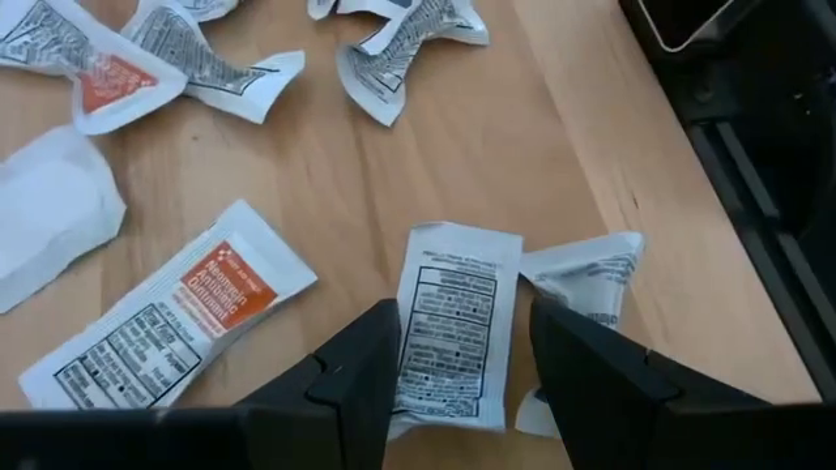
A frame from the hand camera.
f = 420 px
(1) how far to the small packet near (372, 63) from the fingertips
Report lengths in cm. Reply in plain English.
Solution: Straight-line range from the fingertips to the small packet near (372, 63): 7.3 cm.
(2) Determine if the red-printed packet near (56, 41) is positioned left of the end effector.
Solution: yes
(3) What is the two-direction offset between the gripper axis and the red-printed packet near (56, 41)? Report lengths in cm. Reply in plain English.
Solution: The sideways and vertical offset from the gripper's axis to the red-printed packet near (56, 41) is 10.6 cm left and 6.7 cm up.
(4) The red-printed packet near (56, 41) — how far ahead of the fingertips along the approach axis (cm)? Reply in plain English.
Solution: For the fingertips to be even with the red-printed packet near (56, 41), the arm must advance 2.4 cm.
